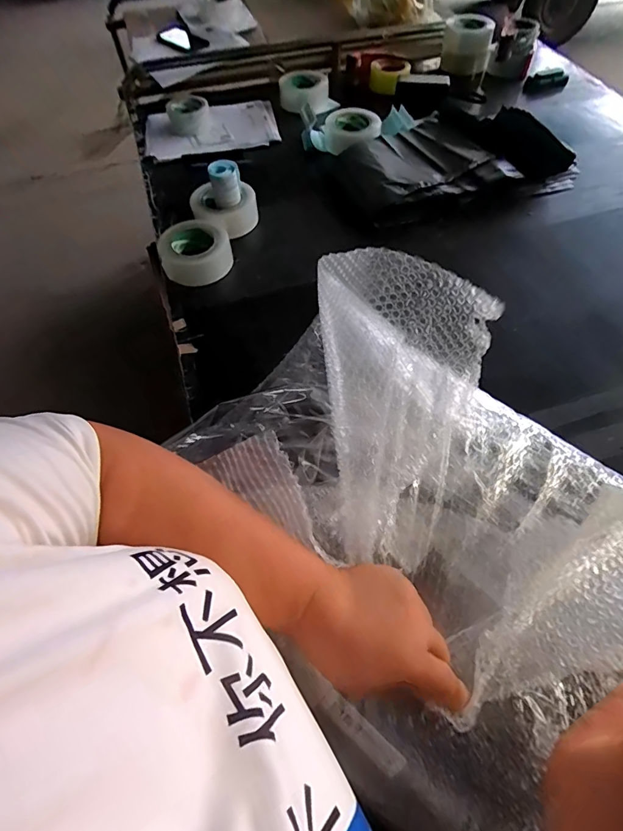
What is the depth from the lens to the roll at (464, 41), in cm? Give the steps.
Edge pixels: (467, 13), (467, 76)
Real size across the view ≈ 15.8 cm
Apparent size = 76 - 13 = 63 px
Focal length ≈ 420 px
Depth = focal length · real size / apparent size = 420 · 15.8 / 63 = 105.3 cm
